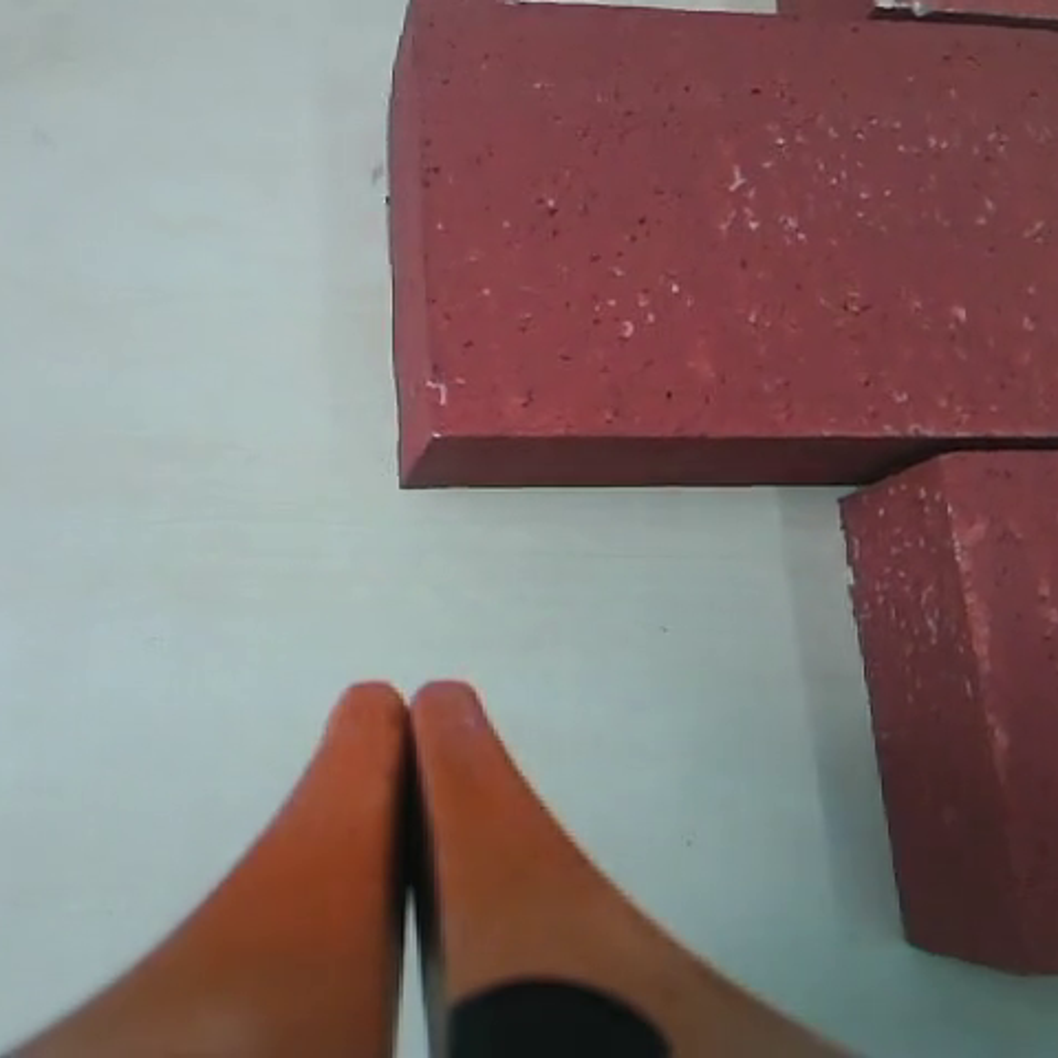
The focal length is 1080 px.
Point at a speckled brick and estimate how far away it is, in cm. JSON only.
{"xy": [979, 545], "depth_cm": 26.2}
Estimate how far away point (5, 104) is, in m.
0.31
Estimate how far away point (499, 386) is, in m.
0.26
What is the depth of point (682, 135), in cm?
28.0
